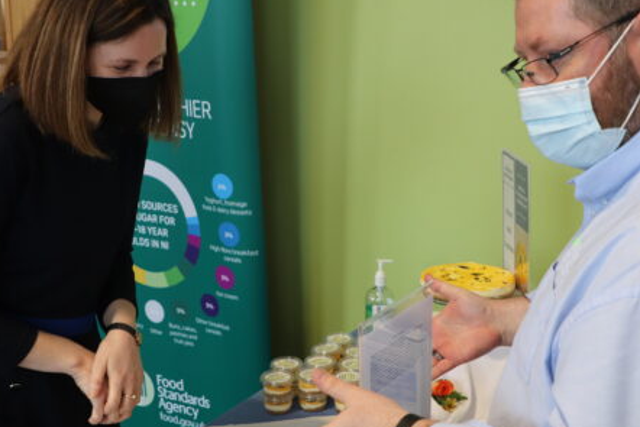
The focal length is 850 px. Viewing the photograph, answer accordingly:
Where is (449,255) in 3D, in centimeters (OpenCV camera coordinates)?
(46, 15, 300)

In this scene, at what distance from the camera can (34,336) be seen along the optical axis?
5.77 ft

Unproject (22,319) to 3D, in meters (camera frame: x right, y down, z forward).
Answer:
(-0.63, 0.23, 1.85)

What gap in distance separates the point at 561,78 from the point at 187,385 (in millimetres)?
2405

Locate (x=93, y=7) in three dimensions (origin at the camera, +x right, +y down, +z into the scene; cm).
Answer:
(-44, -40, 171)

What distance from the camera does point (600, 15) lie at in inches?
42.6

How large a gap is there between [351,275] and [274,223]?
0.37m

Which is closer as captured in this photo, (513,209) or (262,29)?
(513,209)

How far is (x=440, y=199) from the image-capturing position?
2959mm

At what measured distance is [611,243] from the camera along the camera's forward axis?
94 cm

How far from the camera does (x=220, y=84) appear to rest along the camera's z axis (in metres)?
2.94

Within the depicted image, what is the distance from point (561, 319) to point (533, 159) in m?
1.84

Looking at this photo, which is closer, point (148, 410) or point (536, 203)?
point (536, 203)

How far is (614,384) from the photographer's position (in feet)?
2.89

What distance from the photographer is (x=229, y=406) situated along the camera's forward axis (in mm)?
3143

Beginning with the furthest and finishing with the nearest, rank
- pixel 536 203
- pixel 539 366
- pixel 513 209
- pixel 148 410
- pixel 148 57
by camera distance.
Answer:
pixel 148 410 → pixel 536 203 → pixel 513 209 → pixel 148 57 → pixel 539 366

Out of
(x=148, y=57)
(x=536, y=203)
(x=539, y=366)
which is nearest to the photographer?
(x=539, y=366)

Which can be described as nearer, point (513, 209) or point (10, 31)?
point (513, 209)

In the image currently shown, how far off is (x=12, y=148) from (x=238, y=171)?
1.33 meters

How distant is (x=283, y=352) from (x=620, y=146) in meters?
2.46

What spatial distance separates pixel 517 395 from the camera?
114cm

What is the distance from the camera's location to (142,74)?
1.84 metres

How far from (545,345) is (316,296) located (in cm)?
230
